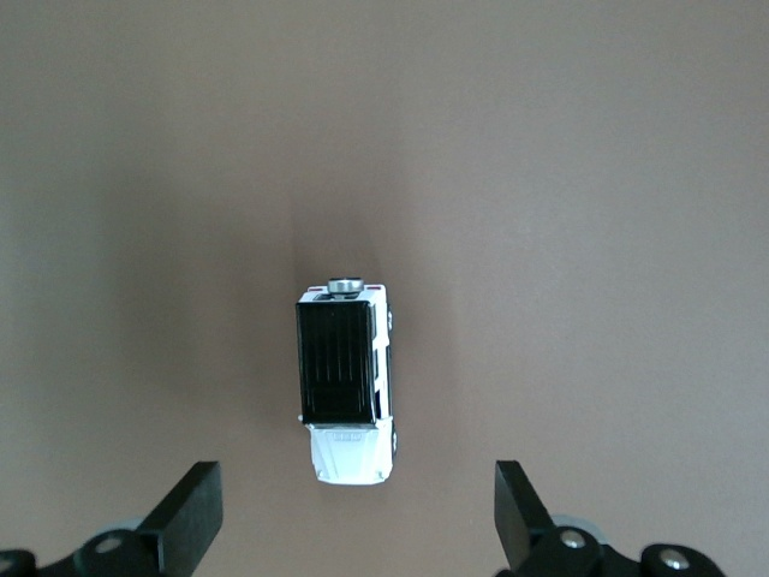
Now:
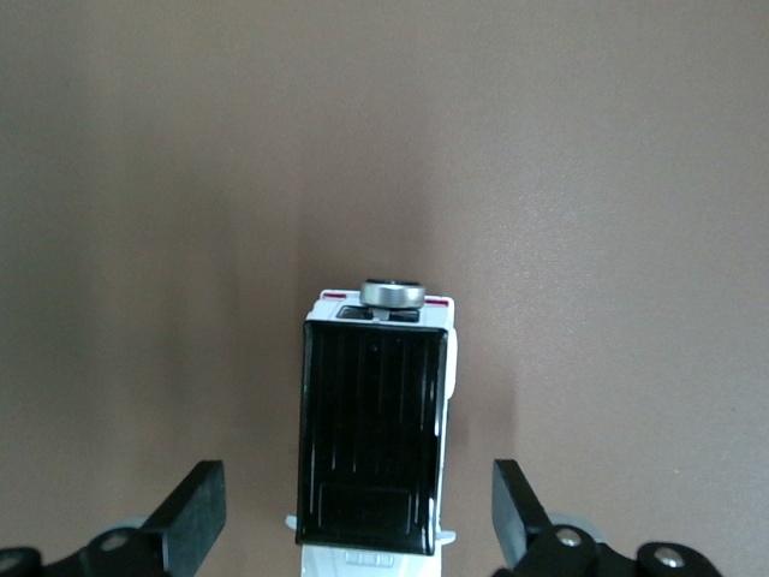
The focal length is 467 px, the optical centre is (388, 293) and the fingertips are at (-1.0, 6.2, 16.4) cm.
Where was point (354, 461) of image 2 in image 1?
[328, 375]
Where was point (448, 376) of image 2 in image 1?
[378, 327]
